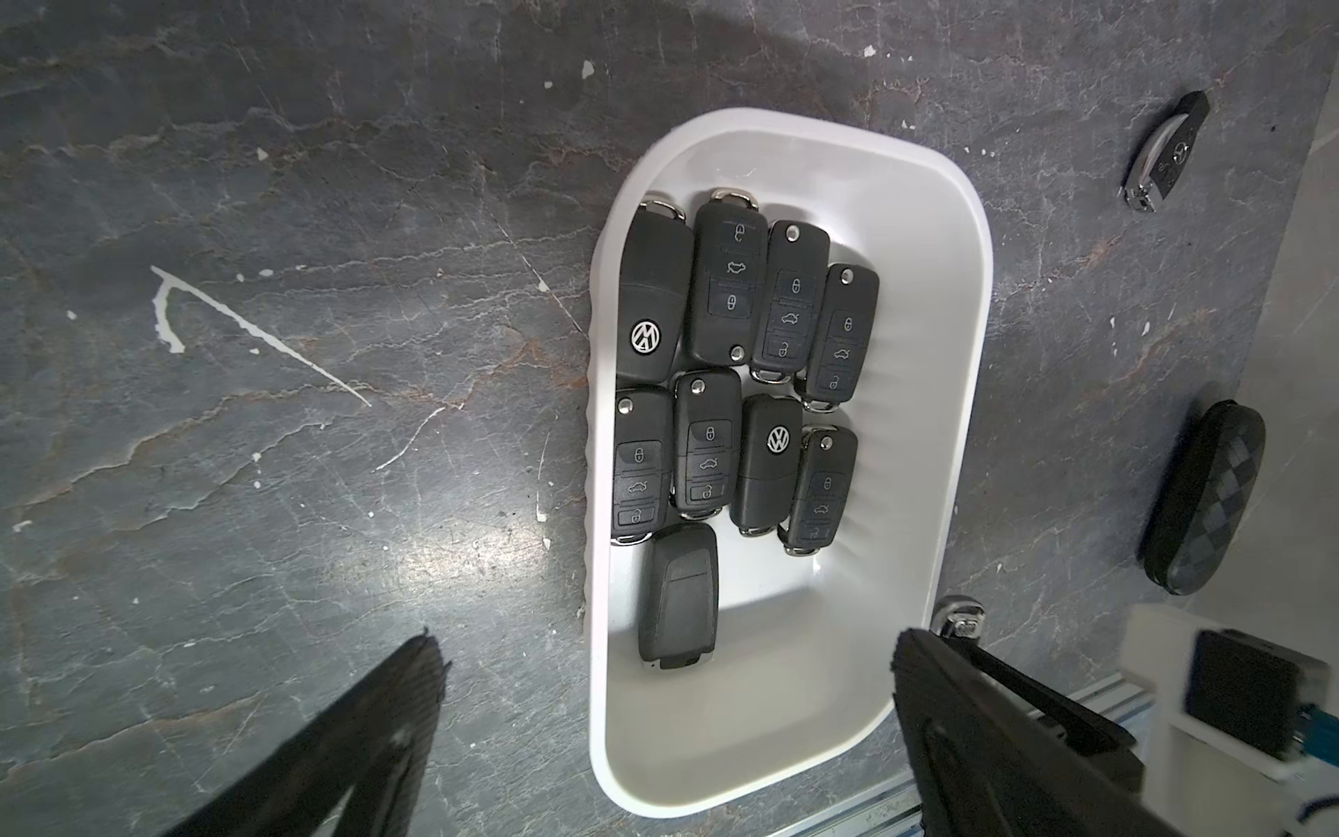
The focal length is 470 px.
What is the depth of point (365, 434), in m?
0.176
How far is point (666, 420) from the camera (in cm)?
20.1
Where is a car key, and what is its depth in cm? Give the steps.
Location: (769, 446)
Opposite edges: (757, 535), (775, 396)
Span in pixels = sqrt((775 - 757)^2 + (535 - 396)^2) = 140 px
Real span ≈ 6.7 cm
Depth = focal length * real span / span in pixels = 470 * 6.7 / 140 = 22.5 cm
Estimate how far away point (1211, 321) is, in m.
0.393
